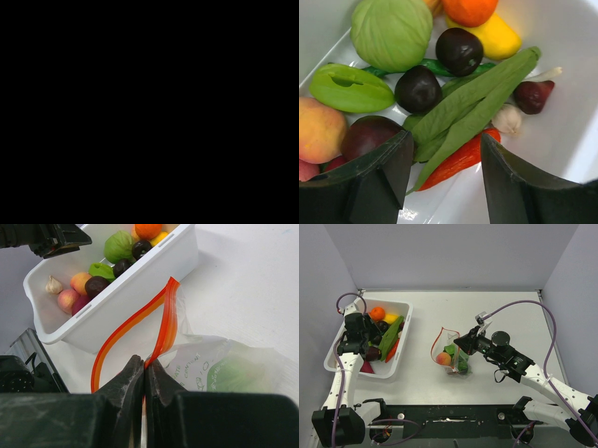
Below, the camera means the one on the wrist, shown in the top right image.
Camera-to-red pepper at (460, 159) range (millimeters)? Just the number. 310
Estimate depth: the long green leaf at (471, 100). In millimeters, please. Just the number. 289
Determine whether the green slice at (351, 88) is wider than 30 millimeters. Yes.
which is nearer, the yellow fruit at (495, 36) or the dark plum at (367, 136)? dark plum
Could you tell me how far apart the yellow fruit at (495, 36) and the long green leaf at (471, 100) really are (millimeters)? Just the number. 102
